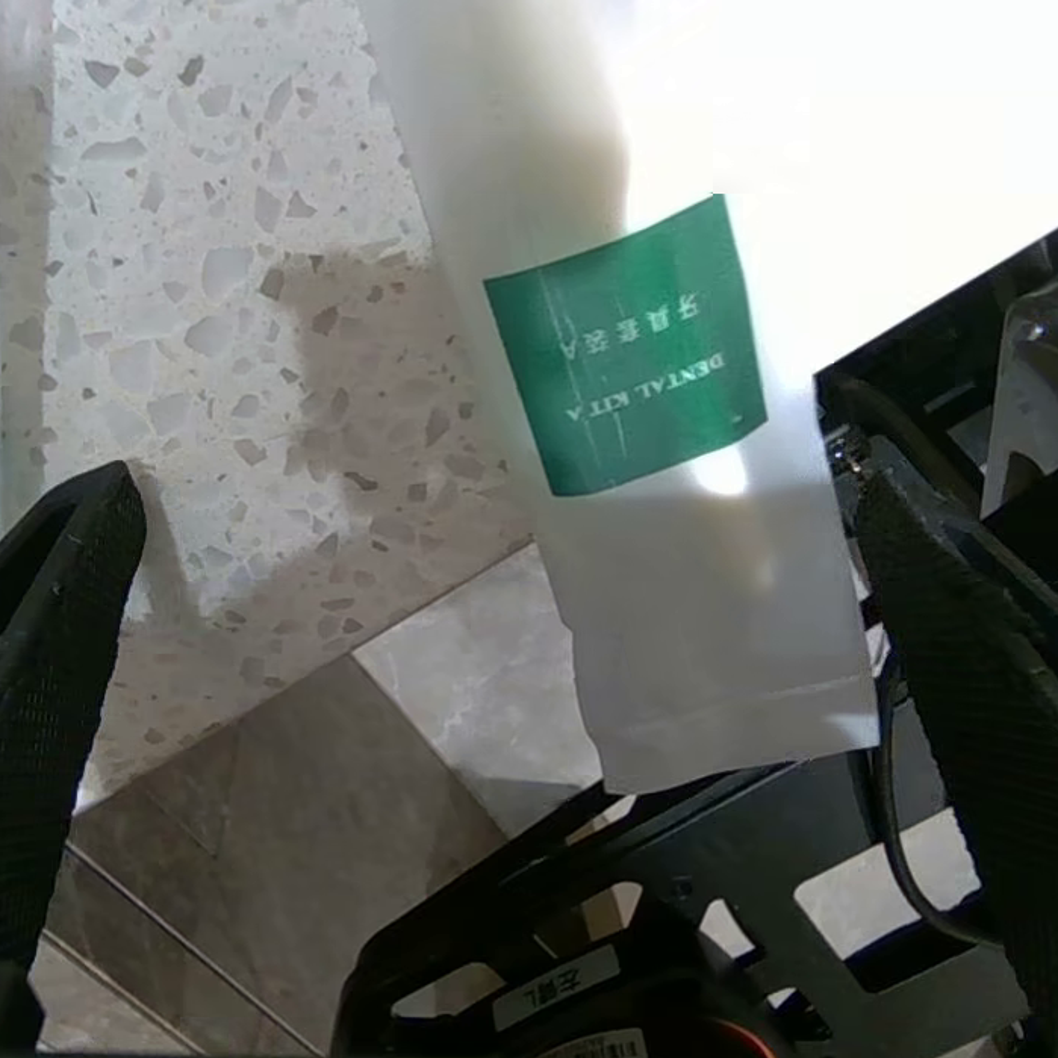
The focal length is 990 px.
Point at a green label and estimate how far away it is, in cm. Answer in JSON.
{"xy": [621, 320], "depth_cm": 10.8}
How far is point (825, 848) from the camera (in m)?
0.269
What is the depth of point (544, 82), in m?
0.103
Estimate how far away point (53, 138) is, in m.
0.108
